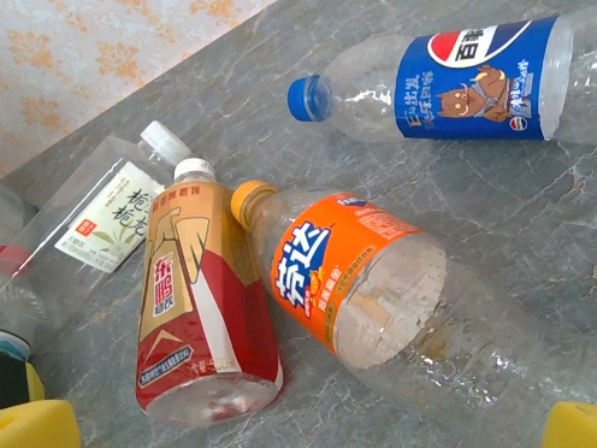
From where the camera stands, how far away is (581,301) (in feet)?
0.665

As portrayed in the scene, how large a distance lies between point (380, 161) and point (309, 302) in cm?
13.9

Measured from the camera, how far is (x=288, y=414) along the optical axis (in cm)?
25.1

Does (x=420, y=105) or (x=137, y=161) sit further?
(x=137, y=161)

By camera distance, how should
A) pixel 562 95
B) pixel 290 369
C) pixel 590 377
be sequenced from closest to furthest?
pixel 590 377, pixel 562 95, pixel 290 369

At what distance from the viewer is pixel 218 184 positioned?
1.024ft

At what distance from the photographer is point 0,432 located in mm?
75

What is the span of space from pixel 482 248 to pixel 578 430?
16.9 centimetres

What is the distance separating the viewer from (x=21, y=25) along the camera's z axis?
52.9cm

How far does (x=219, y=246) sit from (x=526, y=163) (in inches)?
6.92

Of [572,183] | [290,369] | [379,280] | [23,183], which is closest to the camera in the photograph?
[379,280]

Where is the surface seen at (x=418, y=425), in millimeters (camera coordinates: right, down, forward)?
(56, 94, 213)

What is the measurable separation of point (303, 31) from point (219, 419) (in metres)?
0.345

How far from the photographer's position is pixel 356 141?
13.08 inches

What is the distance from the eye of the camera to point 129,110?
1.855ft

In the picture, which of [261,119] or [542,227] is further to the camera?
[261,119]

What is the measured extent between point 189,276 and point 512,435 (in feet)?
0.564

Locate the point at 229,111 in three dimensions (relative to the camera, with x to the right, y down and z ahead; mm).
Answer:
(-64, -104, 444)

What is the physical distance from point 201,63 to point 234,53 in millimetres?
49

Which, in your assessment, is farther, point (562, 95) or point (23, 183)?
point (23, 183)

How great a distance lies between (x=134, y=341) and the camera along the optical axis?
1.151 ft

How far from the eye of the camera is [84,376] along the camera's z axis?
0.360 metres

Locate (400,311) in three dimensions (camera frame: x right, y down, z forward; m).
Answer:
(0.038, 0.033, 0.174)
